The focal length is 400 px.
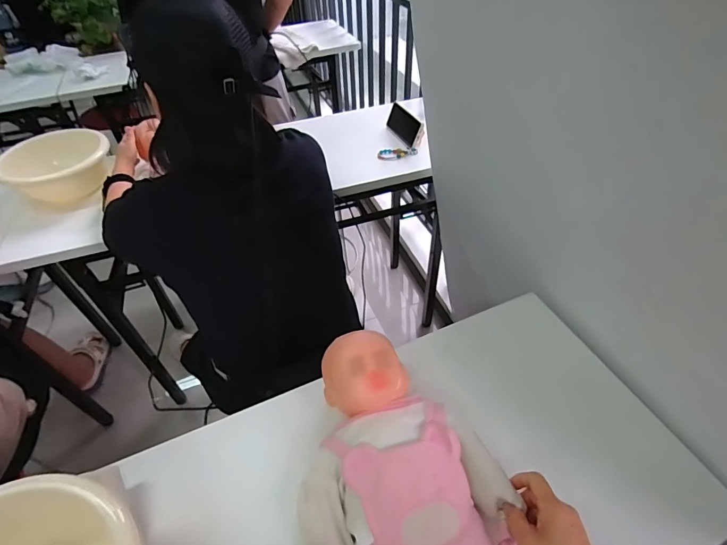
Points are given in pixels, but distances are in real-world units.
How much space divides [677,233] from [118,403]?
5.481 feet

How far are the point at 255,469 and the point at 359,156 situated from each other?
2.840ft

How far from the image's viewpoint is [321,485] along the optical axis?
471 millimetres

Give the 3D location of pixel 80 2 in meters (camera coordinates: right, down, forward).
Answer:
(-1.218, -1.160, 1.722)

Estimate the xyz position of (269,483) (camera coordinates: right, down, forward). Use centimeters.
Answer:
(-12.8, 28.6, 54.1)

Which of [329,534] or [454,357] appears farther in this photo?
[454,357]

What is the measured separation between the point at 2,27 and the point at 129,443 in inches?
71.44

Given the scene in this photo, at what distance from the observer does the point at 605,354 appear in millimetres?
633

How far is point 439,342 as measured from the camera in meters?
0.698

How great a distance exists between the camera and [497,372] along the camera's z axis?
2.125ft

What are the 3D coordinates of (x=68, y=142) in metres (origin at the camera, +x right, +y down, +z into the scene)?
(-0.750, -0.332, 1.019)

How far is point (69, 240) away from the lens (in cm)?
92.3

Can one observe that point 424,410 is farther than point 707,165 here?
Yes

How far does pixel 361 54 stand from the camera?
1942mm

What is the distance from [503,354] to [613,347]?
161 mm

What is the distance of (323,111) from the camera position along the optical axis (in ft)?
8.295

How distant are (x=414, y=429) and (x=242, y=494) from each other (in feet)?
0.832

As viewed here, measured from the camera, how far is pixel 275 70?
1383mm

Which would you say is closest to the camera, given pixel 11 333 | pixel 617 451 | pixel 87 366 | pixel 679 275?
pixel 679 275

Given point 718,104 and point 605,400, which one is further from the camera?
point 605,400

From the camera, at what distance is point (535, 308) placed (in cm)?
70.4

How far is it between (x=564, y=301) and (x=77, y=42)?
7.411 feet

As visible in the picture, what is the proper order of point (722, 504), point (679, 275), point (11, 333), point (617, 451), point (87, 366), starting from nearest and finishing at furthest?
point (679, 275), point (722, 504), point (617, 451), point (11, 333), point (87, 366)
